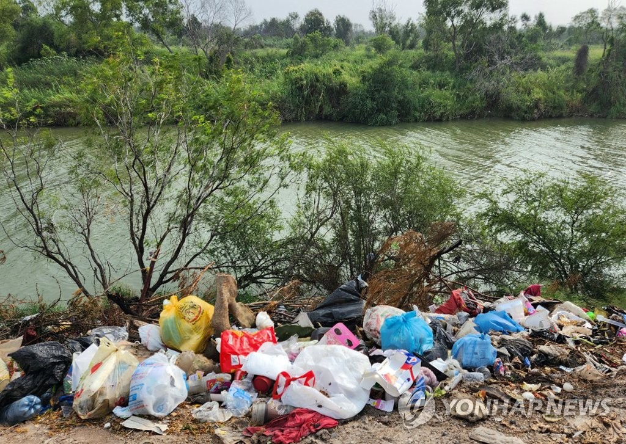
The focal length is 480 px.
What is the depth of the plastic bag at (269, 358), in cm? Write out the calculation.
Opposite edges: (242, 363), (291, 363)
Physical size ≈ 35.1 cm
Size in the image = 291 - 242 = 49 px
Depth = focal length × physical size / size in the image = 480 × 35.1 / 49 = 343.8 cm
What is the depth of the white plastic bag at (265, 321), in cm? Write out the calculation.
Opposite edges: (262, 311), (262, 329)
Physical size ≈ 16.6 cm
Size in the image = 329 - 311 = 18 px
Depth = focal length × physical size / size in the image = 480 × 16.6 / 18 = 442.7 cm
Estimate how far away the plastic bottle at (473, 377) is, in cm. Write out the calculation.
Opposite edges: (462, 376), (484, 378)
Physical size ≈ 16.3 cm
Size in the image = √((484 - 462)² + (378 - 376)²) = 22 px
Depth = focal length × physical size / size in the image = 480 × 16.3 / 22 = 355.6 cm
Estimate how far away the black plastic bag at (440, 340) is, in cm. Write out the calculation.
Opposite edges: (441, 321), (442, 359)
Physical size ≈ 32.2 cm
Size in the image = √((442 - 441)² + (359 - 321)²) = 38 px
Depth = focal length × physical size / size in the image = 480 × 32.2 / 38 = 406.7 cm
